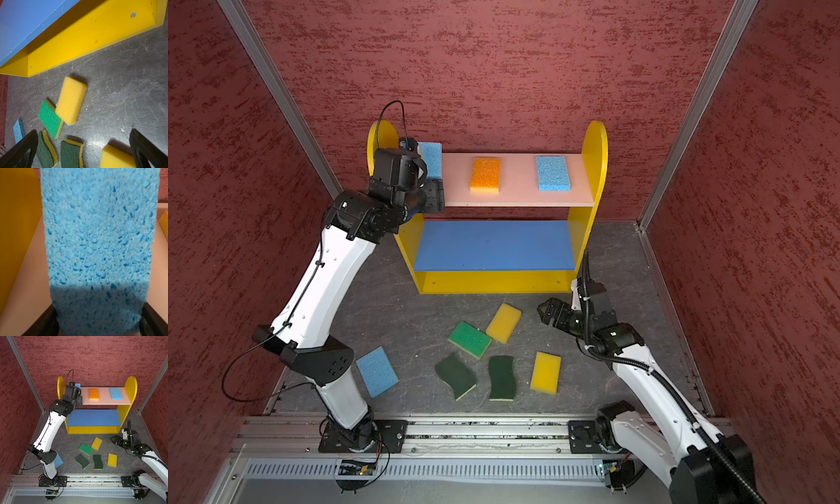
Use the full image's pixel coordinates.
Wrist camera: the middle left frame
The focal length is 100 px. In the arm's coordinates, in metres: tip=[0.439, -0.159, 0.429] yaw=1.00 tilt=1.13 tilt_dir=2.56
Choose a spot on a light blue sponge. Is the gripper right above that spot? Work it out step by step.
Light blue sponge: at (96, 233)
Spot straight below the gripper: (99, 302)
Error right in the picture ≈ -0.003 m
Error up in the picture ≈ 0.027 m
Picture right, in the arm's axes = (cos(yaw), sin(yaw)) = (cos(1.00), sin(1.00)) = (0.540, 0.841)
Picture up, in the arm's axes = (-sin(yaw), cos(yaw)) = (-0.841, 0.540)
Move = error right · picture right + error up · picture up = -0.003 · (0.540, 0.841) + 0.027 · (-0.841, 0.540) = (-0.024, 0.012) m
Goal = tip + move = (0.439, -0.159) + (-0.024, 0.012) = (0.415, -0.147) m
Length of the move = √((-0.024)² + 0.012²) = 0.027 m
Lined up (within 0.02 m)? 0.027 ≥ 0.02, so no
